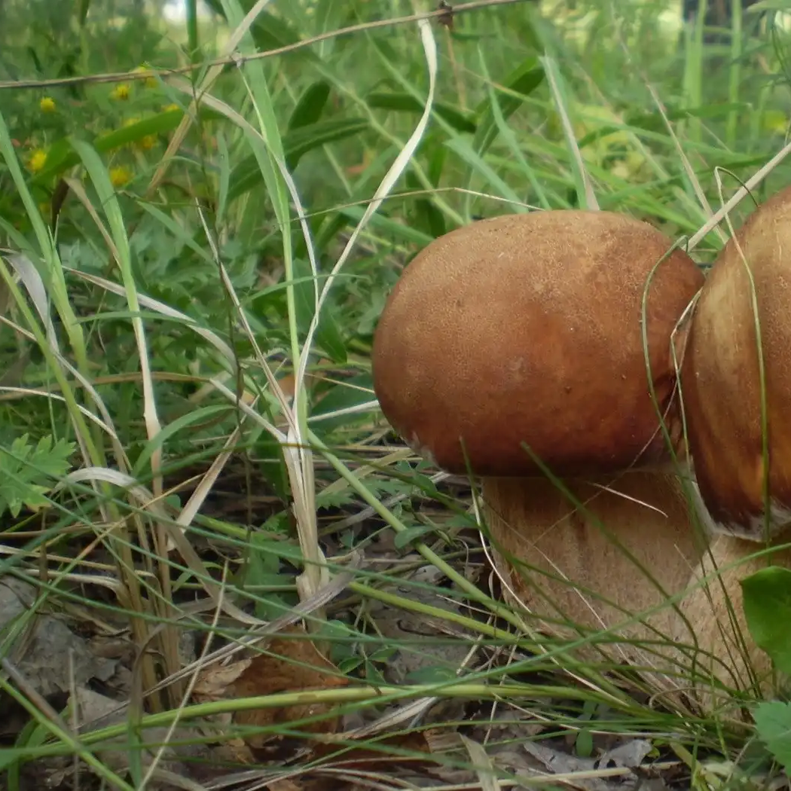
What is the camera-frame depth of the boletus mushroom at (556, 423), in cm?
56.8
